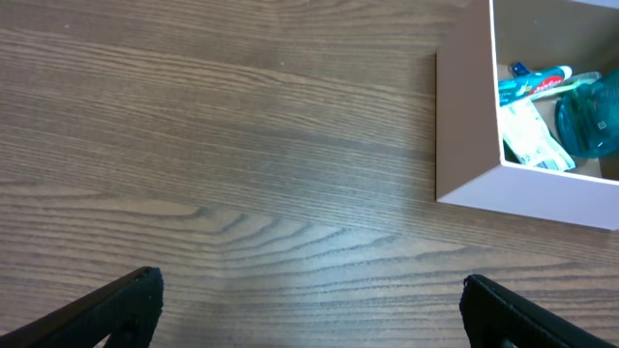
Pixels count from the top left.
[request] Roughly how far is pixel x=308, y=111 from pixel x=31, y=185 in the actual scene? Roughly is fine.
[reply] 27 cm
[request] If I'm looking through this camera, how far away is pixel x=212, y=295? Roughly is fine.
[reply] 27 cm
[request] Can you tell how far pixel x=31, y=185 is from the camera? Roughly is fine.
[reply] 28 cm
